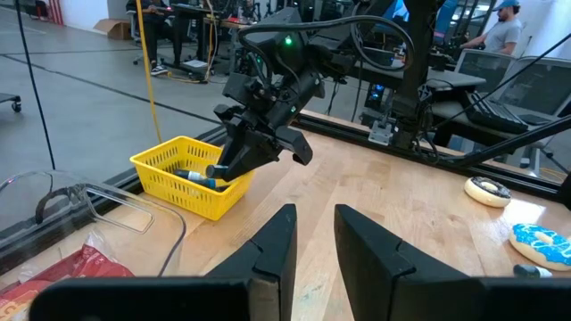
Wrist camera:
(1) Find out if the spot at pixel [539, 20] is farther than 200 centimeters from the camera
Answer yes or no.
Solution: yes
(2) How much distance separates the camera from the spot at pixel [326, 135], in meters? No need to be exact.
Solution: about 0.76 meters
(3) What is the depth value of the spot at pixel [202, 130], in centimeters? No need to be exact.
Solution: about 268 centimeters
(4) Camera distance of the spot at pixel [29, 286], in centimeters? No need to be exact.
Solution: about 23 centimeters
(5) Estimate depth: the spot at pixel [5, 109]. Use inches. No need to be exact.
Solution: about 95 inches
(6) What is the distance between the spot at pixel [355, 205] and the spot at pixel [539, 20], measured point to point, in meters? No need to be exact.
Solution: about 4.57 meters
